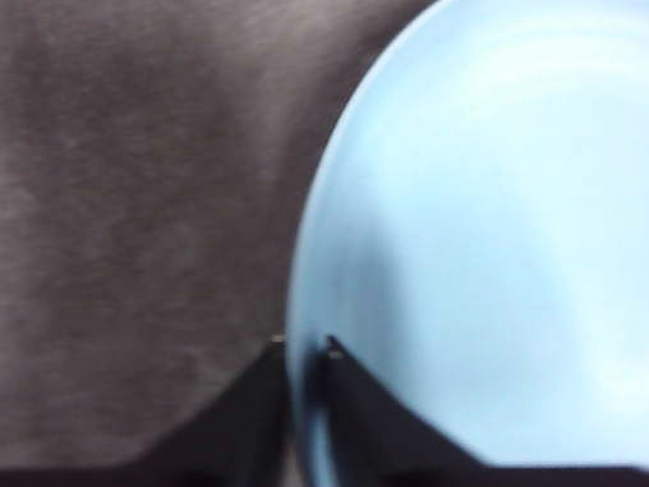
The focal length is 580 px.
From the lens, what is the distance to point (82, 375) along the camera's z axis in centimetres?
15.0

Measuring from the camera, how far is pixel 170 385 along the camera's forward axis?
0.501 ft

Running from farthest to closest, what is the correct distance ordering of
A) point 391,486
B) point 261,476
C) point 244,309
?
1. point 244,309
2. point 261,476
3. point 391,486

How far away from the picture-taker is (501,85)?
0.172 meters

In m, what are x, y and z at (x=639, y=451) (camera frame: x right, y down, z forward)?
(0.087, 0.058, 0.165)

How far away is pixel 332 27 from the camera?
0.594 feet

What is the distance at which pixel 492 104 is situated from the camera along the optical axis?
171 mm

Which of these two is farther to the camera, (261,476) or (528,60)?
(528,60)

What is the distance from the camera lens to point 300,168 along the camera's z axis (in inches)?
6.69

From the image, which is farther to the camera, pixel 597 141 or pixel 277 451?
pixel 597 141

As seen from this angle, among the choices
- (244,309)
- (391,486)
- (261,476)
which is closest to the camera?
(391,486)

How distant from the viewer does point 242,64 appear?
17.4cm

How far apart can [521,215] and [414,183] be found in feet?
0.112

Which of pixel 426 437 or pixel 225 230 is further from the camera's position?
pixel 225 230

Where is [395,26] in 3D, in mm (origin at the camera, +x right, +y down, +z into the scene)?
(22, -69, 185)

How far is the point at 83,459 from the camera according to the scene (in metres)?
0.146

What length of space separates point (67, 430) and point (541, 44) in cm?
17.0

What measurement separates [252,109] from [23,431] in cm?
10.6

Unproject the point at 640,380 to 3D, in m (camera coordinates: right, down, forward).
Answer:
(0.090, 0.039, 0.169)

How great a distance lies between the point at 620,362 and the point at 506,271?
0.041m

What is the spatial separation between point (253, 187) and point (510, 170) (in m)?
0.075

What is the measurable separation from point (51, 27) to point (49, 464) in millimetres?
122

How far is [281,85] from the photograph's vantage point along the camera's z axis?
17.5 centimetres
